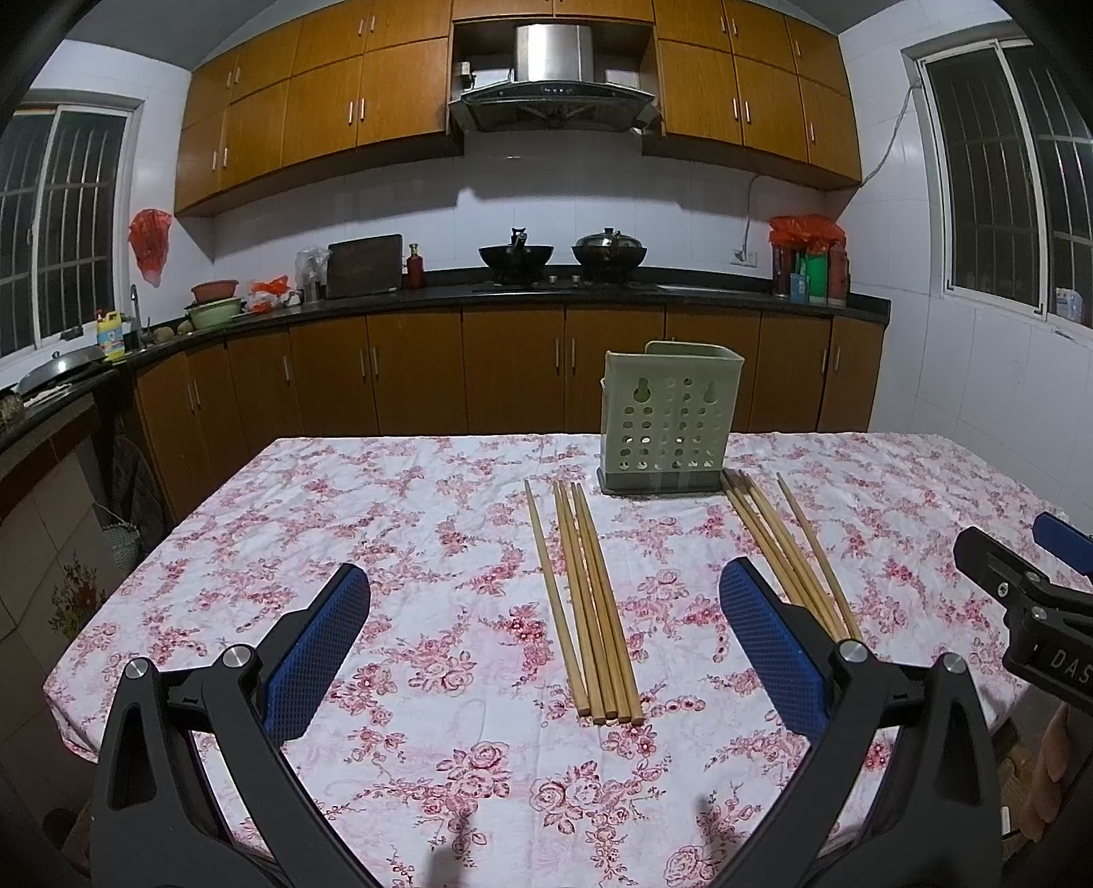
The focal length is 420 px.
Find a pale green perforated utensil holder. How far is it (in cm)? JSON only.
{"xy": [670, 421], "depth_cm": 38.7}
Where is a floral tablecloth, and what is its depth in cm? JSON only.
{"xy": [424, 533], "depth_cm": 35.3}
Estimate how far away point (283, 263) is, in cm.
184.5
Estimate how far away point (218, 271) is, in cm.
181.8
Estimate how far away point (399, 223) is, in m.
1.82
